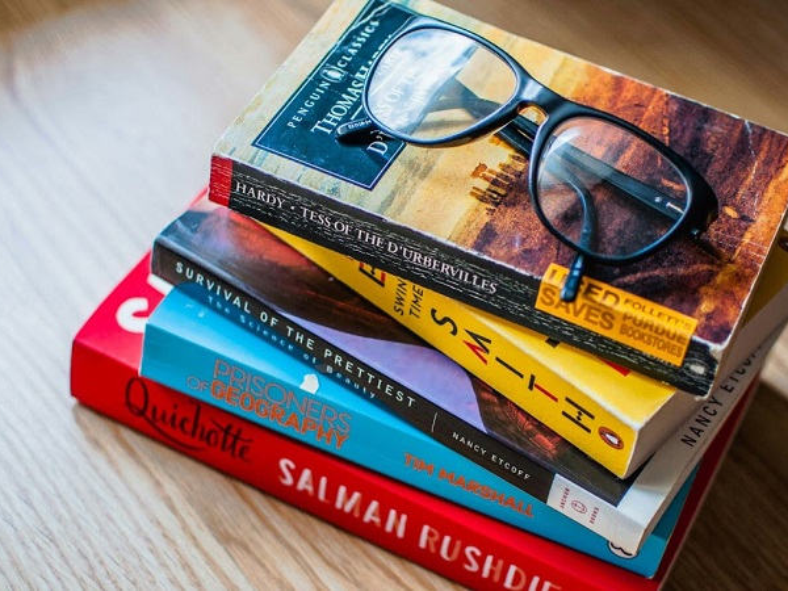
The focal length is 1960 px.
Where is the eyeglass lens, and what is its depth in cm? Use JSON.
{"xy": [608, 188], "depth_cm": 69.2}
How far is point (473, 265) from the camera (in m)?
0.671
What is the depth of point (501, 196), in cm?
68.9
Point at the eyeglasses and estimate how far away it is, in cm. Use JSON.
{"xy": [561, 151], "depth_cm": 70.4}
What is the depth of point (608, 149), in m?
0.704
